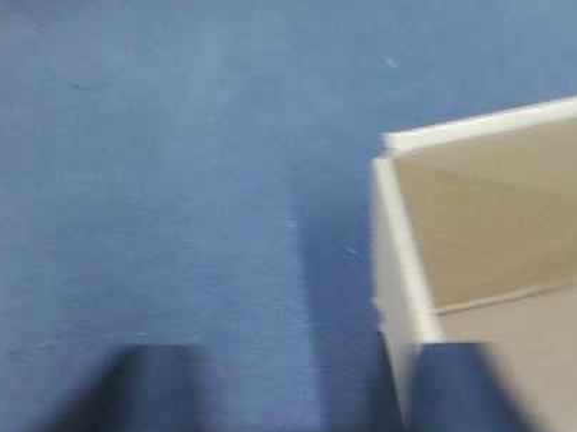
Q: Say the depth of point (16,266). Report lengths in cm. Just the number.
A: 55.5
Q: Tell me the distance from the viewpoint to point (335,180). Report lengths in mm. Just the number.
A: 575
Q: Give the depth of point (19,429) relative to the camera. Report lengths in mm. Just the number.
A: 449
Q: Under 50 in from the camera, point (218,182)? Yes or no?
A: Yes
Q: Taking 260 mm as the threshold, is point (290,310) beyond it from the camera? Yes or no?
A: Yes
